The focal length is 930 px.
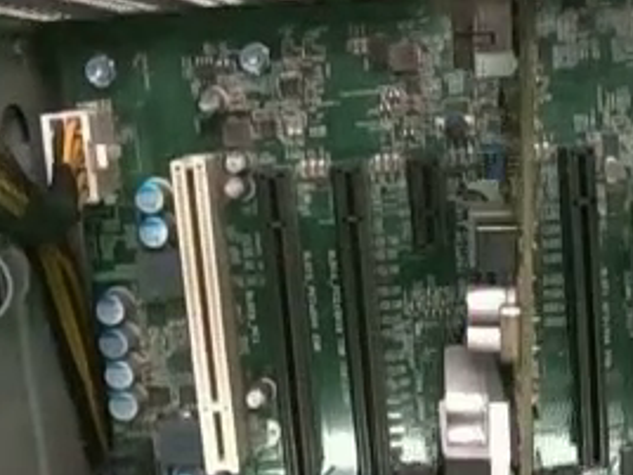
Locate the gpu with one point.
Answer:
[478,438]

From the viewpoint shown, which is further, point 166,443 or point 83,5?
point 166,443

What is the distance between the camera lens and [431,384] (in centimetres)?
26.0

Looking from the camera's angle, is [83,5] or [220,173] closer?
[83,5]

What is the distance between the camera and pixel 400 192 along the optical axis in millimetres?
253

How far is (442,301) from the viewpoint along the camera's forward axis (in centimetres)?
25.6

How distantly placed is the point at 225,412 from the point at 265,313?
0.029 metres

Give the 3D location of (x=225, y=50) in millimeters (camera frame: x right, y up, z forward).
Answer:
(-24, 50, 252)

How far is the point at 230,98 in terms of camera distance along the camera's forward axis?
25.3cm

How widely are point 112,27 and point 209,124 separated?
36mm

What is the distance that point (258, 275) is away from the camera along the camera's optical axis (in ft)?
0.854

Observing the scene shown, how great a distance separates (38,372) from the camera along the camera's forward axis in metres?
0.248

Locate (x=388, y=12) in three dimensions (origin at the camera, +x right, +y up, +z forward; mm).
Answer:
(19, 60, 245)

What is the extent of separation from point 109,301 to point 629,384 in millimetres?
144

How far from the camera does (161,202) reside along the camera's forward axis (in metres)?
0.252

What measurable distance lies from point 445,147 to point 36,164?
0.353ft

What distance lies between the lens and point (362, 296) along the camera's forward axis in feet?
0.833

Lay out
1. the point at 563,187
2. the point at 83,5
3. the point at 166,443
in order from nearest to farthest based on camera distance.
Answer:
the point at 83,5 → the point at 563,187 → the point at 166,443
